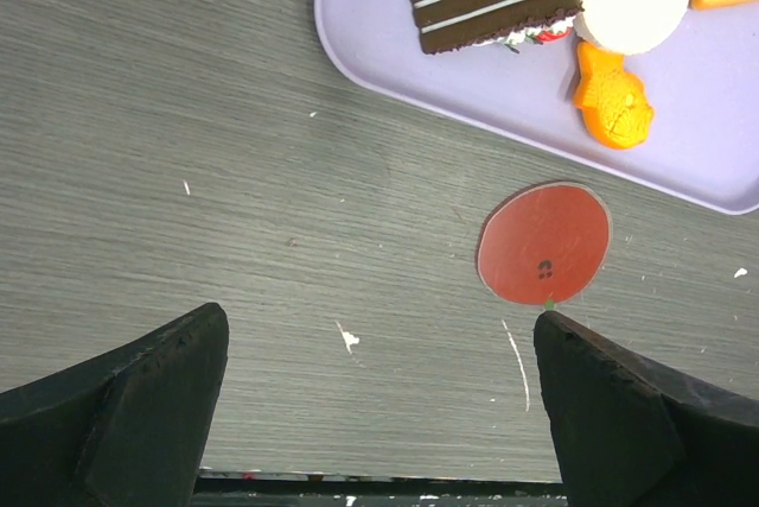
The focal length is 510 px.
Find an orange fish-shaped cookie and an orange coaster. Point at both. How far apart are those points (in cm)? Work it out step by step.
Orange fish-shaped cookie: at (618, 114), depth: about 26.4 cm
Orange coaster: at (544, 235), depth: about 30.3 cm
Offset across the image: about 6.7 cm
Depth offset = 30.3 - 26.4 = 3.9 cm
Distance = sqrt(offset across the image^2 + depth offset^2) = sqrt(6.7^2 + 3.9^2) = 7.8 cm
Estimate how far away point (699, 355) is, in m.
0.378
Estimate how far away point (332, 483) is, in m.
0.336
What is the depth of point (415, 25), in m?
0.239
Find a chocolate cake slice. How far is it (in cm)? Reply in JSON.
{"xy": [476, 5], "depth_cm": 22.3}
